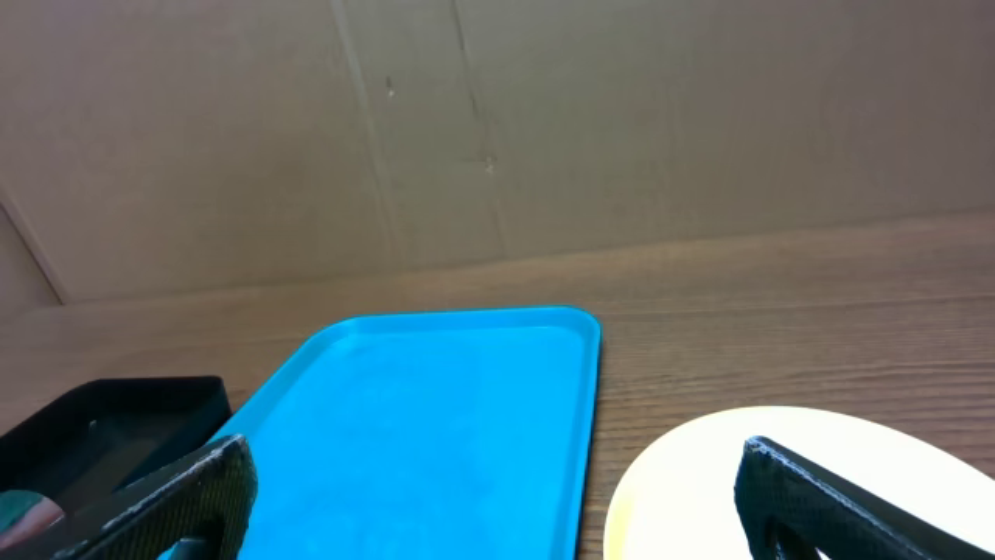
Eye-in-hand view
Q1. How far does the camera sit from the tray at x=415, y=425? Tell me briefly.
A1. About 389 mm.

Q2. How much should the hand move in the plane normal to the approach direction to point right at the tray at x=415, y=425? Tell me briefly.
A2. You'd move 61 mm left and 193 mm down.

